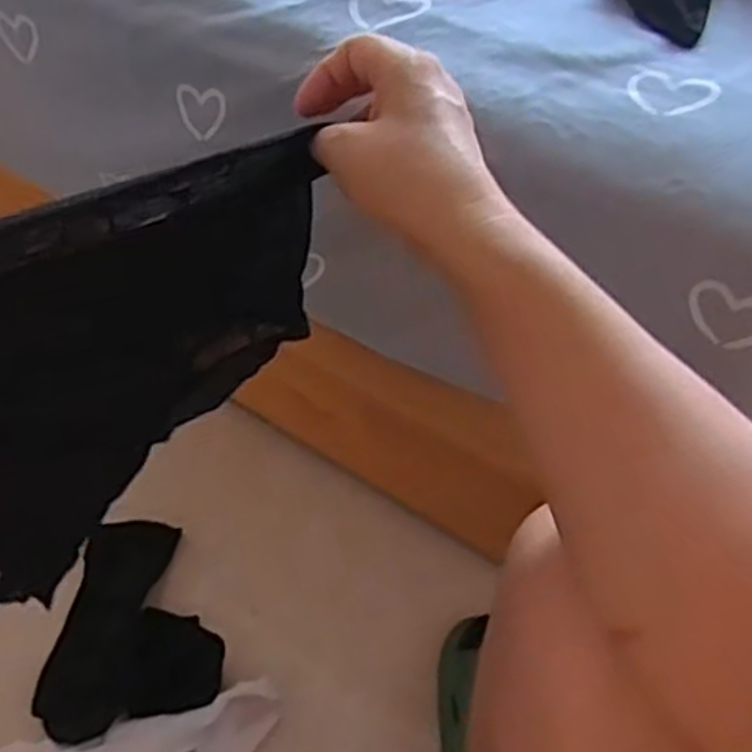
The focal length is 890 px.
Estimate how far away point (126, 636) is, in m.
0.742
